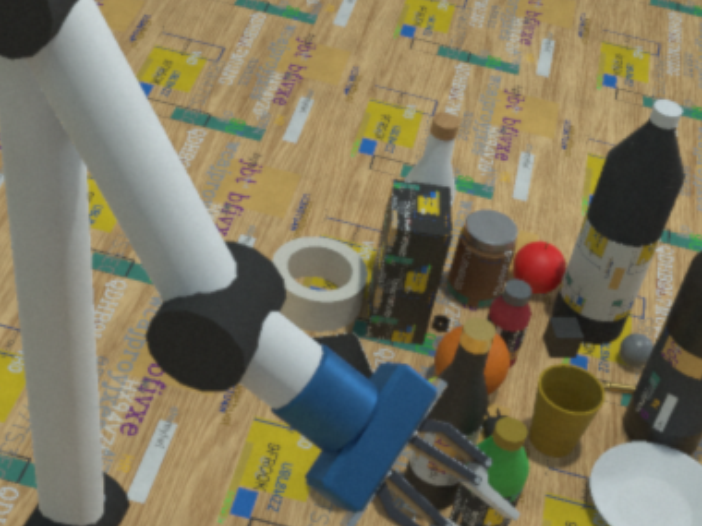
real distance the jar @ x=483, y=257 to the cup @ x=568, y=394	0.2 metres
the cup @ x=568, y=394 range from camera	1.4 metres
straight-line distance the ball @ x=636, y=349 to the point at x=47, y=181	0.8 metres
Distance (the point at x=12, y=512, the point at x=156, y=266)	0.5 metres
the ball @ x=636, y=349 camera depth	1.5 metres
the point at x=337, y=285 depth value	1.5 metres
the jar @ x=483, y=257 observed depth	1.5 metres
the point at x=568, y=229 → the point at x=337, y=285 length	0.3 metres
